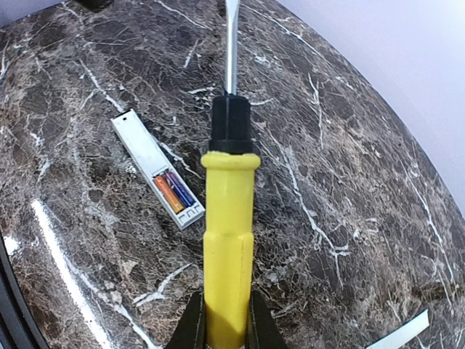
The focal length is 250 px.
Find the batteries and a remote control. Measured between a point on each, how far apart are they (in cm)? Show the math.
Batteries: pixel (173, 190), depth ~ 24.7 cm
Remote control: pixel (145, 156), depth ~ 25.5 cm
Gap in the image plane ~ 4.8 cm
Depth gap = 25.5 - 24.7 = 0.8 cm
Straight-line distance = sqrt(gap in the image plane**2 + depth gap**2) = sqrt(4.8**2 + 0.8**2) = 4.9 cm
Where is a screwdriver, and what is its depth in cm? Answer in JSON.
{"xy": [227, 218], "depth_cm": 7.7}
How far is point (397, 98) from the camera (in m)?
0.46
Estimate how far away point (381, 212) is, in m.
0.33
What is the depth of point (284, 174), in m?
0.31
